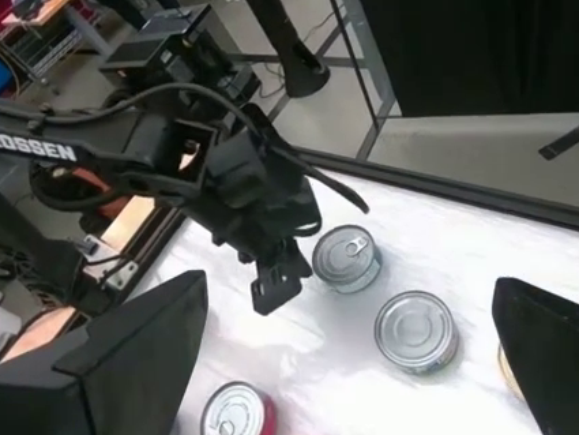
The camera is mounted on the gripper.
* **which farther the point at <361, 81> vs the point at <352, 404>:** the point at <361, 81>
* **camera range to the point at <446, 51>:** 1454 millimetres
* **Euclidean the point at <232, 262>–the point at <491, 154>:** 1236 millimetres
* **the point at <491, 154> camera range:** 1565 millimetres
